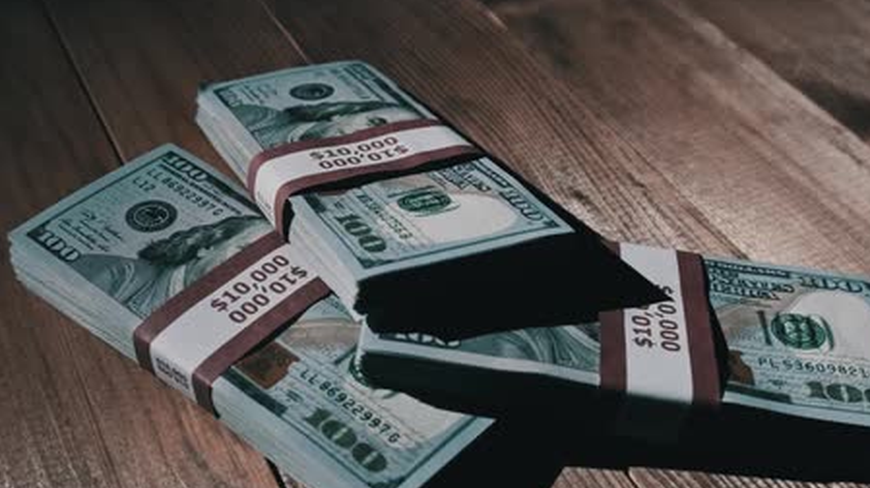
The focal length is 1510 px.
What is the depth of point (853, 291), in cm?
41.9
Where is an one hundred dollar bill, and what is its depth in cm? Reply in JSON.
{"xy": [762, 335], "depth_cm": 40.4}
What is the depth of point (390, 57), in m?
0.532
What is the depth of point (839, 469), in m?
0.393
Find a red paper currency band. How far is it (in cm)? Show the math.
Location: (349, 159)
Edges: (247, 184), (462, 136)
Span in the image = sqrt((462 - 247)^2 + (184 - 136)^2) = 220 px
Physical span: about 6.3 cm
Distance from the camera = focal length * physical span / span in the image = 1510 * 6.3 / 220 = 43.2 cm
